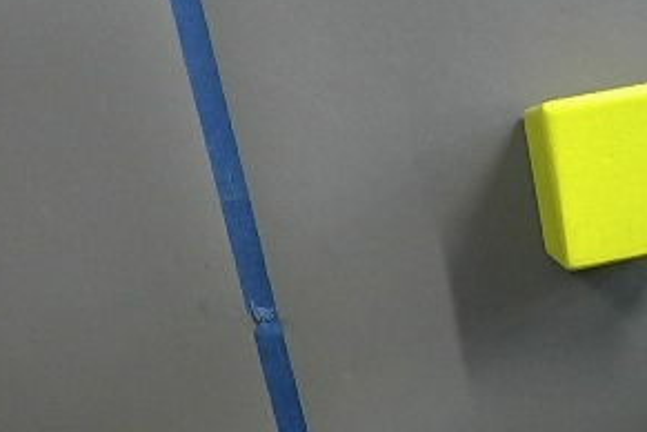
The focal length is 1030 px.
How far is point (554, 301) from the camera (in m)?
0.349
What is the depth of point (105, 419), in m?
0.348
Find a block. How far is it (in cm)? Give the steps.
Pixel: (630, 181)
Opposite edges: (615, 90), (644, 255)
Size in the image = √((644 − 615)² + (255 − 90)²) = 168 px
Actual size ≈ 4.8 cm
Distance = focal length × actual size ÷ size in the image = 1030 × 4.8 ÷ 168 = 29.4 cm
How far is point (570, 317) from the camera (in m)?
0.350
